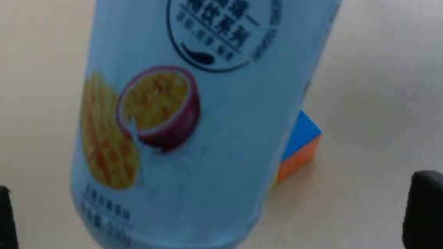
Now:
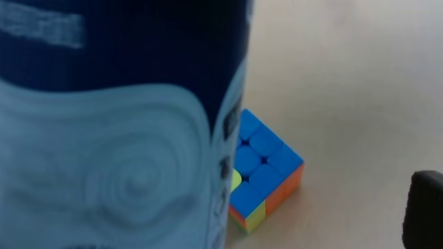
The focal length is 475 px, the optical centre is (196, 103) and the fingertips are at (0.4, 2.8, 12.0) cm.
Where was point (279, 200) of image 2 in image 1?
[291, 169]
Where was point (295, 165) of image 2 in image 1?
[312, 135]
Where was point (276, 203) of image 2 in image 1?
[288, 172]
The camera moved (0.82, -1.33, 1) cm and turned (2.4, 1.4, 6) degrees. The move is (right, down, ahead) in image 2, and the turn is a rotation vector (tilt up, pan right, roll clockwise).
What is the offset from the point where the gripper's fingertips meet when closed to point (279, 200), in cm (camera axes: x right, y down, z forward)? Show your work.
In image 1: (291, 169)
Lens distortion: small
Corrected for the turn = (291, 169) rotated by (-2.4, -1.4, -6) degrees = (287, 179)
Parallax in y = 179 − 200 = -21 px
Pixels from centre = 179 − 103 = 76 px
Depth = (focal length × move down − pixels from centre × move ahead) / parallax = (475 × (-1.33) − 76 × 1) / (-21) = (-631.75 − 76) / (-21) = -707.75 / (-21) = 33.7 cm
Right of the camera = (x − centre x) × depth / focal length = (279 − 196) × 33.7 / 475 = 5.9 cm
Down from the camera = (y − centre y) × depth / focal length = (200 − 103) × 33.7 / 475 = 6.9 cm
Offset = (right, down, depth) − fingertips = (5.9, 6.9, 33.7) − (0.4, 2.8, 12.0) = (5.5, 4.1, 21.7) cm
Would closing now pinch that exact spot? no
